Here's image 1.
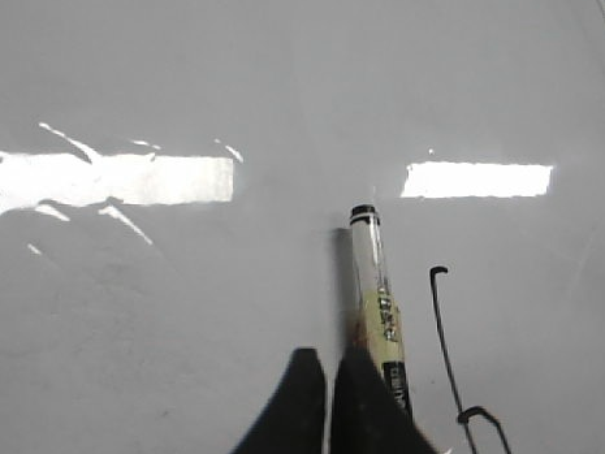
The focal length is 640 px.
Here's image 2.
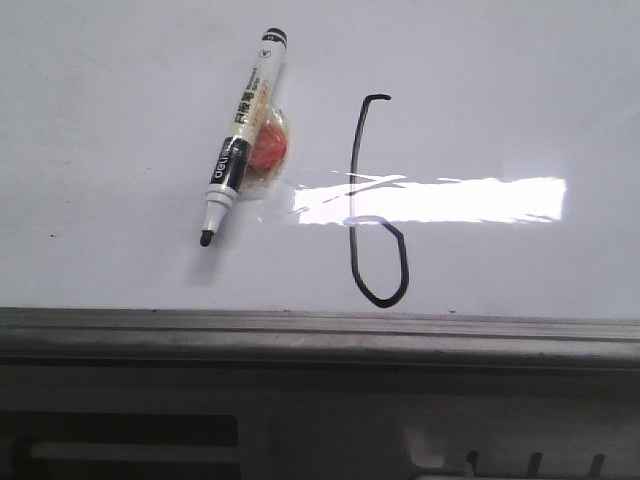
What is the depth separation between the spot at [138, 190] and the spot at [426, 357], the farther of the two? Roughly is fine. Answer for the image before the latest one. roughly 5 cm
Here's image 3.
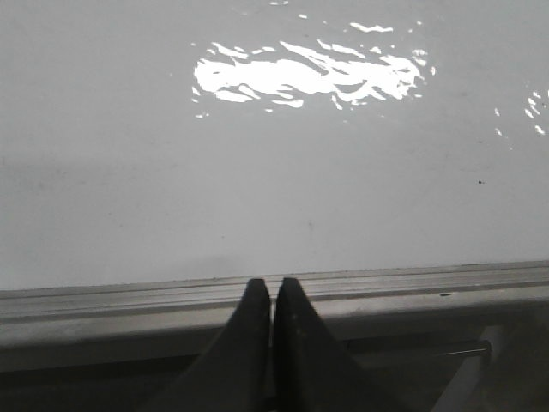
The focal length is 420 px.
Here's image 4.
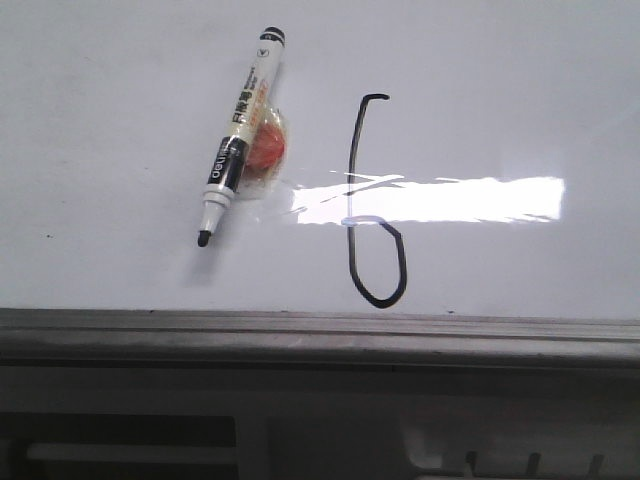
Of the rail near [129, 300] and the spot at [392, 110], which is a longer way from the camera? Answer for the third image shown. the spot at [392, 110]
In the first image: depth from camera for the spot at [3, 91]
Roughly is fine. roughly 26 cm
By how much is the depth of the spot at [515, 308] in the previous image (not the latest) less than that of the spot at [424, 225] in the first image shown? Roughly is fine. 18 cm
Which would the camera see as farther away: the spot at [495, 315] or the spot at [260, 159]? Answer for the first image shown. the spot at [495, 315]
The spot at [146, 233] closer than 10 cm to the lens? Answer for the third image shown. no
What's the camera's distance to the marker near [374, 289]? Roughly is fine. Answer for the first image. roughly 31 cm
